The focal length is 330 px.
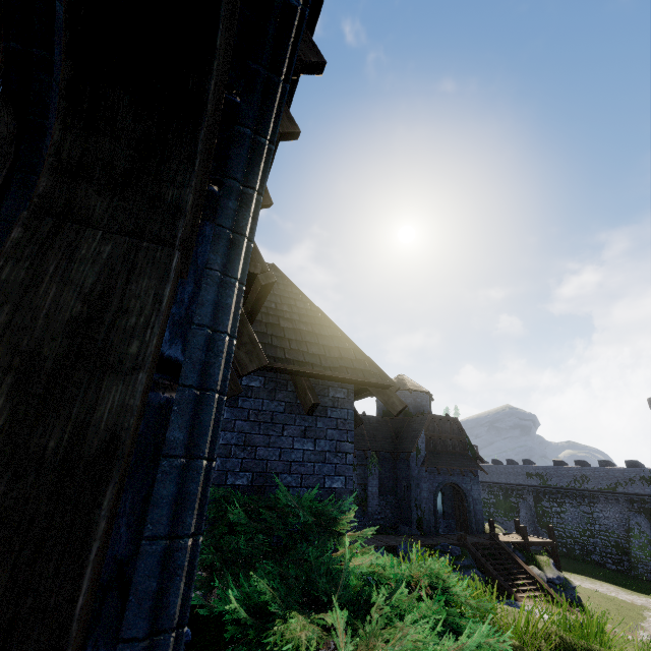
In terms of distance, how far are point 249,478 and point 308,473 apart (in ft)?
3.15

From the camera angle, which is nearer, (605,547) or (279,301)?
(279,301)

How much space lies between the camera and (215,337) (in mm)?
1007

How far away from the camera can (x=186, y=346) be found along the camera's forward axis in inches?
40.5

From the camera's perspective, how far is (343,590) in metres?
2.45

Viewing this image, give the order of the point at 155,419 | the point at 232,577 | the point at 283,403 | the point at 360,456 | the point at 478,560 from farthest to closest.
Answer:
the point at 360,456
the point at 478,560
the point at 283,403
the point at 232,577
the point at 155,419

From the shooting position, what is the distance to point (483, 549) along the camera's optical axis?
76.8ft

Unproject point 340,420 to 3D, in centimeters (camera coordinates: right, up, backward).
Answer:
(27, -172, -588)

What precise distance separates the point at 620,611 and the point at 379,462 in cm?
1913

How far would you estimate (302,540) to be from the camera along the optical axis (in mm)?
3869

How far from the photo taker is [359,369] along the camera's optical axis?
598cm

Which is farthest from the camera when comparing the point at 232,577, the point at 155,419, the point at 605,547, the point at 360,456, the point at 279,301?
the point at 605,547

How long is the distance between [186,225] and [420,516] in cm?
2906

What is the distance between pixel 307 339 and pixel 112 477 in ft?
17.9

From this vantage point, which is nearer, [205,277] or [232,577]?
[205,277]

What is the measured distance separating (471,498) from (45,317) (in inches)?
1284

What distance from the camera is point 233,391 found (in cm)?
440

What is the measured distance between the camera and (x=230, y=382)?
4418 millimetres

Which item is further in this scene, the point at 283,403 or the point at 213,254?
the point at 283,403

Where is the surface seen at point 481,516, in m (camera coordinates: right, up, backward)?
(12.85, -15.70, -26.80)

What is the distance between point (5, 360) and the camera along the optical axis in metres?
0.68

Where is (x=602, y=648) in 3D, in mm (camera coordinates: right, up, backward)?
(4634, -5399, -5441)

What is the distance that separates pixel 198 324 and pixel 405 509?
100 feet
